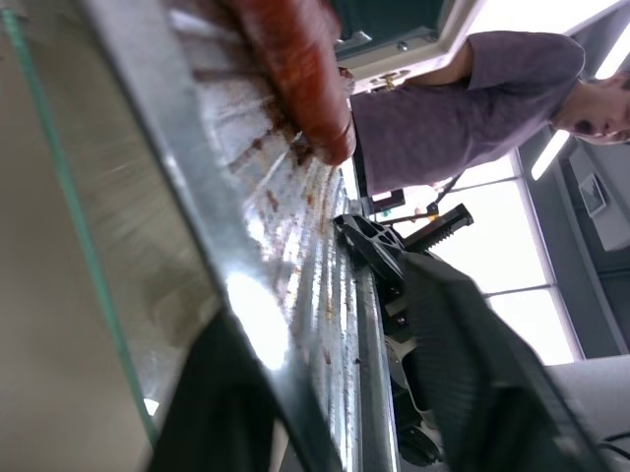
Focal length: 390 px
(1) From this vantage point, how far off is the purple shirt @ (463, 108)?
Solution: approximately 939 mm
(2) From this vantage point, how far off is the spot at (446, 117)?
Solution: approximately 941 mm
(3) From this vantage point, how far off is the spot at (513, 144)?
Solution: approximately 981 mm
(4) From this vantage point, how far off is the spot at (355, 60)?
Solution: approximately 349 mm
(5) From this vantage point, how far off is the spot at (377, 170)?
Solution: approximately 966 mm
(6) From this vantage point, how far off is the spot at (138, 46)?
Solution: approximately 62 mm
